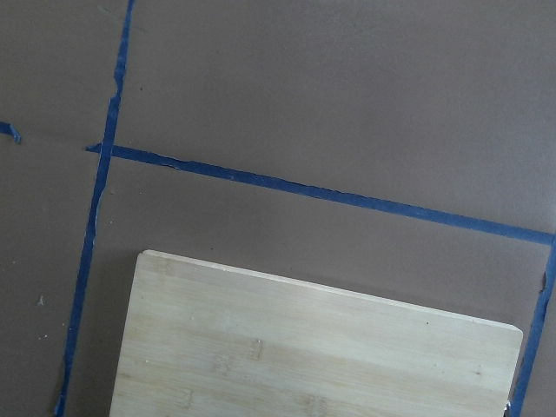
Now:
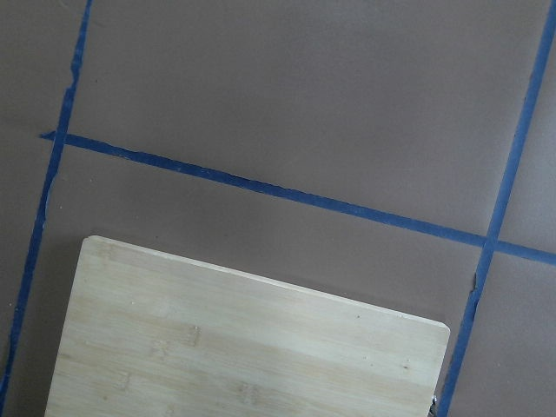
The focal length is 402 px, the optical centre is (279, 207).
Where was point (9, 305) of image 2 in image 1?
[62, 325]
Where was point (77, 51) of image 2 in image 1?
[120, 59]
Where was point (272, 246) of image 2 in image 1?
[332, 253]
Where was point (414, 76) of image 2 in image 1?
[476, 69]
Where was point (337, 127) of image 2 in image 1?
[396, 126]
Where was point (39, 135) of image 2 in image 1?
[85, 148]
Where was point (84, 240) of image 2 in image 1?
[139, 255]
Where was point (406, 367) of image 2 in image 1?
[478, 372]
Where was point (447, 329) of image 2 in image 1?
[520, 332]
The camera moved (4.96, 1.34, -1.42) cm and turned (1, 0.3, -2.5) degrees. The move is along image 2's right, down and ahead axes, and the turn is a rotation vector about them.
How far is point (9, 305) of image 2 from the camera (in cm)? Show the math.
In image 1: (62, 325)
Lens distortion: small
With the camera's turn undone = (62, 325) rotated by (-1, -0.3, 2.5) degrees = (53, 323)
Parallax in x = 53 - 9 = 44 px
Pixels from centre = 53 - 279 = -226 px
Depth = (focal length * move right - pixels from centre * move ahead) / parallax = (402 * 4.96 - (-226) * (-1.42)) / 44 = (1993.92 - 320.92) / 44 = 1673 / 44 = 38.0 cm
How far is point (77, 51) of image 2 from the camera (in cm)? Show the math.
In image 1: (120, 59)
Lens distortion: small
With the camera's turn undone = (120, 59) rotated by (-1, -0.3, 2.5) degrees = (125, 60)
Parallax in x = 125 - 77 = 48 px
Pixels from centre = 125 - 279 = -154 px
Depth = (focal length * move right - pixels from centre * move ahead) / parallax = (402 * 4.96 - (-154) * (-1.42)) / 48 = (1993.92 - 218.68) / 48 = 1775.24 / 48 = 37.0 cm
